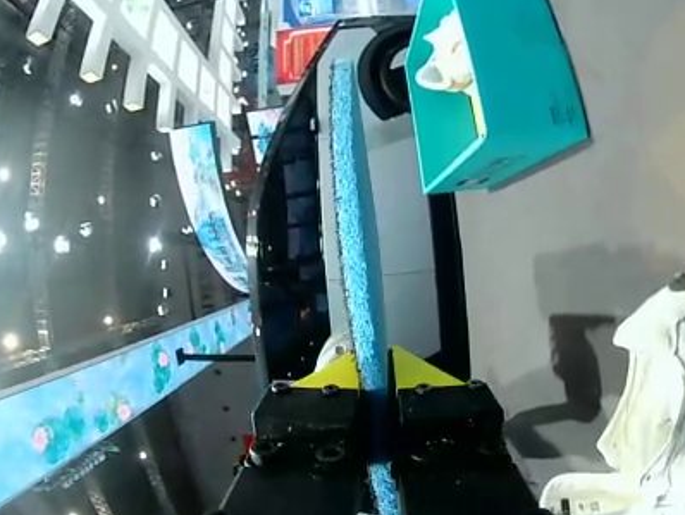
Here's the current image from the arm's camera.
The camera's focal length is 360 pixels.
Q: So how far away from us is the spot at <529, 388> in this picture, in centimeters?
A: approx. 58.4 cm
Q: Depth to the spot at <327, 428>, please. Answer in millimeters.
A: approx. 79 mm
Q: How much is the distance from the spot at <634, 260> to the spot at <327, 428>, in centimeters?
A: approx. 37.1 cm
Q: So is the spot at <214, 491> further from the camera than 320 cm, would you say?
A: yes
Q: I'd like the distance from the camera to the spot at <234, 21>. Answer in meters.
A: approx. 6.593 m
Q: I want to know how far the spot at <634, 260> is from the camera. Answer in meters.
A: approx. 0.290 m
